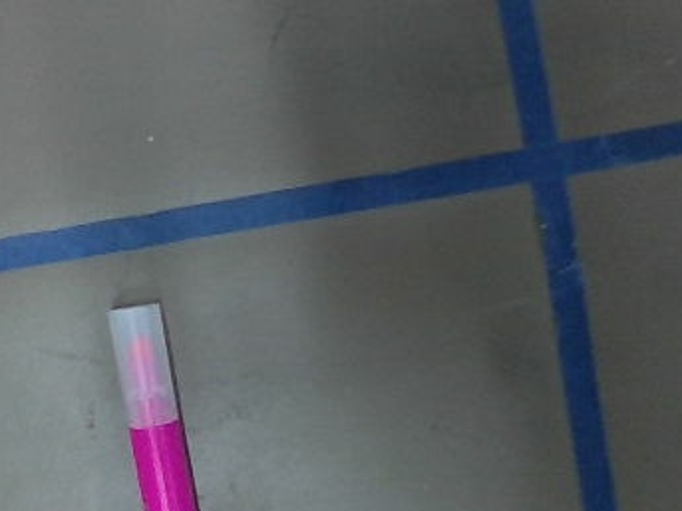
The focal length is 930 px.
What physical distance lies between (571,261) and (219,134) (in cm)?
11.1

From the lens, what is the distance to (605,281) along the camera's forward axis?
0.285 m

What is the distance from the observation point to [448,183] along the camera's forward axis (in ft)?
0.923

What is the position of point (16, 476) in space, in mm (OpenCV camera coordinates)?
(-103, 70, 285)

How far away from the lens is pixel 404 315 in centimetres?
28.3

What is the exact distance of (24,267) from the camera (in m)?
0.279

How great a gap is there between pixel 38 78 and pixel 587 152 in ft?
0.533

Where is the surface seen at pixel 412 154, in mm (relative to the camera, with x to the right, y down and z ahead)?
(21, -29, 280)

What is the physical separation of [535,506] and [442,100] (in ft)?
0.414

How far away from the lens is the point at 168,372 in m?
0.279

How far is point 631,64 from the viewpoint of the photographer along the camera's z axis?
11.04 inches

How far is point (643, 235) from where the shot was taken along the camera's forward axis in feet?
0.933

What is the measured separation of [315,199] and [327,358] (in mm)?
48

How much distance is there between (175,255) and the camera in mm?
280

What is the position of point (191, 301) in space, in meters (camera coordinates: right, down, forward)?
(-0.045, 0.014, 0.281)

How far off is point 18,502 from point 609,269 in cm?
19.6

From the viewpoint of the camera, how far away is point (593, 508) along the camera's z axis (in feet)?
0.951

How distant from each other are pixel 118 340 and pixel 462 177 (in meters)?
0.114
